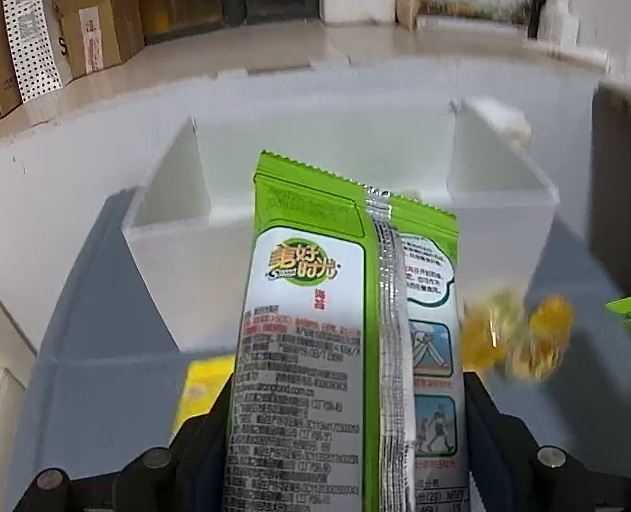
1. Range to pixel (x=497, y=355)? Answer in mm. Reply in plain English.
The range from the camera to pixel (x=497, y=355) is 248 mm.
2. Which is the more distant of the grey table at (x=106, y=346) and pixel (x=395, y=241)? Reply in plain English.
Between the grey table at (x=106, y=346) and pixel (x=395, y=241), the greater distance from the camera belongs to the grey table at (x=106, y=346).
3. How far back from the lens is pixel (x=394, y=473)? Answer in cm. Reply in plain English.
The camera sees pixel (x=394, y=473) at a depth of 8 cm.
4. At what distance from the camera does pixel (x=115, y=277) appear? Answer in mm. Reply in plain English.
From the viewpoint of this photo, pixel (x=115, y=277) is 374 mm away.
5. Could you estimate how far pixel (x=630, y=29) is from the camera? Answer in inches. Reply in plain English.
Pixel (x=630, y=29) sits 18 in from the camera.
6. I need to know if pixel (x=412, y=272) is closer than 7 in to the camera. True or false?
True.
